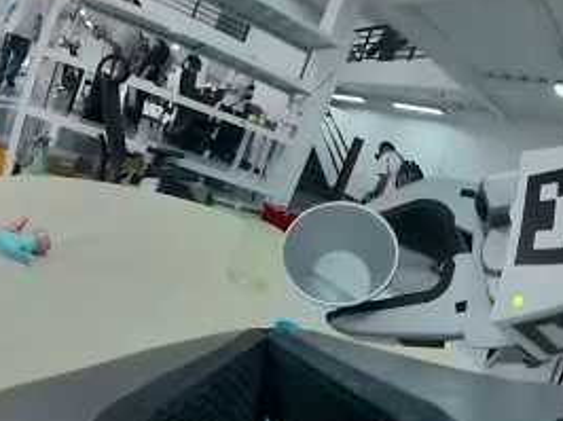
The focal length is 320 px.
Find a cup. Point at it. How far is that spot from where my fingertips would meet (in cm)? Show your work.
Where the fingertips would meet: at (280, 324), depth ≈ 11.0 cm
Cup: at (341, 259), depth ≈ 22.9 cm
Ahead = object depth − fingertip depth = 22.9 − 11.0 = 11.9 cm
Right of the fingertips ≈ 5.4 cm
Down from the fingertips ≈ 0.8 cm
Total distance = √(ahead² + right² + down²) = √(11.9² + 5.4² + 0.8²) = 13.1 cm
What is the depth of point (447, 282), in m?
0.166
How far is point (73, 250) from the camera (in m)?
0.415
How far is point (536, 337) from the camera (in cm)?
10.9
